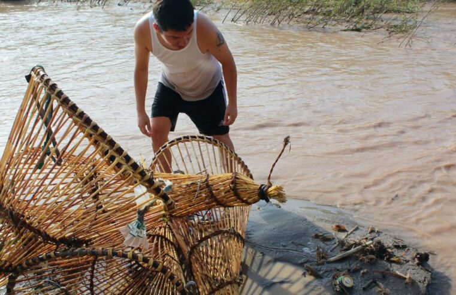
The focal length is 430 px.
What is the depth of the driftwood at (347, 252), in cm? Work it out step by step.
Edge pixels: (327, 261), (373, 242)
Real span ~ 27.1 cm
Span in pixels = sqrt((373 - 327)**2 + (261 - 242)**2) = 50 px
Depth = focal length * real span / span in pixels = 430 * 27.1 / 50 = 233.1 cm
